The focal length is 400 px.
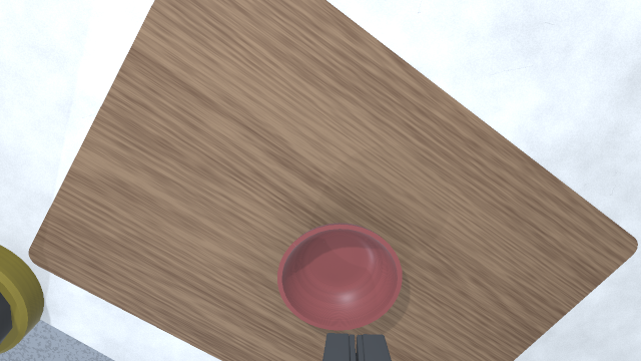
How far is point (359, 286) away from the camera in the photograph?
282mm

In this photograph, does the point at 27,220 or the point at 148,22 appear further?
the point at 27,220

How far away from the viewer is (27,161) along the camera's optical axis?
0.843ft

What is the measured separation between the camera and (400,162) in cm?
25.6

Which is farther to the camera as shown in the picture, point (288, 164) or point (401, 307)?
point (401, 307)

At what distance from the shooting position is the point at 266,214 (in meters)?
0.27

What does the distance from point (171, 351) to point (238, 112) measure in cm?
19.7

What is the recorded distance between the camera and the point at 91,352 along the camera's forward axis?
1.16 m

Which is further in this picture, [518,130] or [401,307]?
[401,307]

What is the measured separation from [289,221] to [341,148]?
0.198ft

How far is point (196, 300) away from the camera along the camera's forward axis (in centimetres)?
29.4

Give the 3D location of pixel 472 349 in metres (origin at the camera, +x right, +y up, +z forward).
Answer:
(0.117, -0.130, 0.309)

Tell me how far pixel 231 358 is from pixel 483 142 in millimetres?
243

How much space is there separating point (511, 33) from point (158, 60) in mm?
203

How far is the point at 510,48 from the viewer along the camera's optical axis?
23.1cm

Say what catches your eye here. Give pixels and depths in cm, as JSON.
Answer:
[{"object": "bowl", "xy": [340, 277], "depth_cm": 28.2}]

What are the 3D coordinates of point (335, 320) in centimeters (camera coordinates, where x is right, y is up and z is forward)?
(1.0, -9.5, 27.3)

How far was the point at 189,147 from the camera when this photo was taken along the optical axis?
0.25 metres
